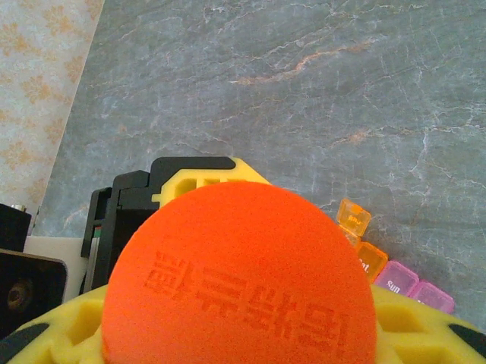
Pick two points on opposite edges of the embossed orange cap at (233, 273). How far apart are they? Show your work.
True size ≈ 4.7 cm
Edges: (112, 273), (364, 273)
Size in pixels = 364 - 112 = 252 px
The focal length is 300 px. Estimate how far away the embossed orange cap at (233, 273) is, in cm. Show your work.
Depth = focal length × true size / size in pixels = 300 × 4.7 / 252 = 5.6 cm
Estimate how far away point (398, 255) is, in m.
0.281
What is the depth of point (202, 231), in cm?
5.9
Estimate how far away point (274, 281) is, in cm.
5.4
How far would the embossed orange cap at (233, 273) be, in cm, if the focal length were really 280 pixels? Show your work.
Depth = focal length × true size / size in pixels = 280 × 4.7 / 252 = 5.2 cm
